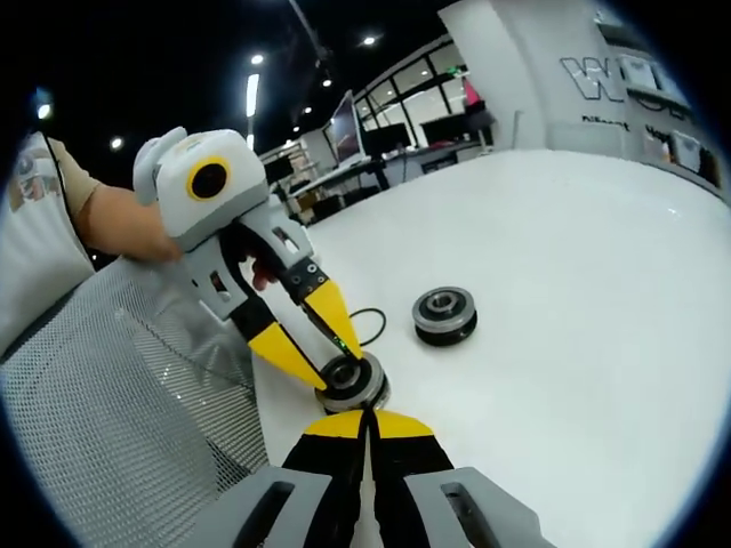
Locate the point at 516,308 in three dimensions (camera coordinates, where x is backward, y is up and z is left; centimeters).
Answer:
(-14.6, -1.4, -10.4)

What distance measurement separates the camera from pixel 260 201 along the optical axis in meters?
0.150

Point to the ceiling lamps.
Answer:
(252,94)

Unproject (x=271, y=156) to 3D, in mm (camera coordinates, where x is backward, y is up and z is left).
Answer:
(-3638, 2393, 1755)

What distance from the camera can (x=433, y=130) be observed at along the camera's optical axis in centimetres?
237.3

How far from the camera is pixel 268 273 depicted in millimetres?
178

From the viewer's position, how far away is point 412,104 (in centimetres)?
274.7

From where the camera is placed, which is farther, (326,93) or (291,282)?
(326,93)

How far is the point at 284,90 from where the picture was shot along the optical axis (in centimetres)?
239.4

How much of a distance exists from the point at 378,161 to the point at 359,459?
0.779 metres

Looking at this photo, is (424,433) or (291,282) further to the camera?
(291,282)

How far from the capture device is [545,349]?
0.111 metres

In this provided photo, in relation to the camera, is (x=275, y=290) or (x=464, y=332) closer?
(x=464, y=332)

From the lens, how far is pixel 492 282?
179 mm

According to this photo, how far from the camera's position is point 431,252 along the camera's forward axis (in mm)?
255

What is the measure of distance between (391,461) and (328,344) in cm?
13.2

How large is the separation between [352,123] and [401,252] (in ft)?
1.917

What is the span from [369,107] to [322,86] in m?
0.945
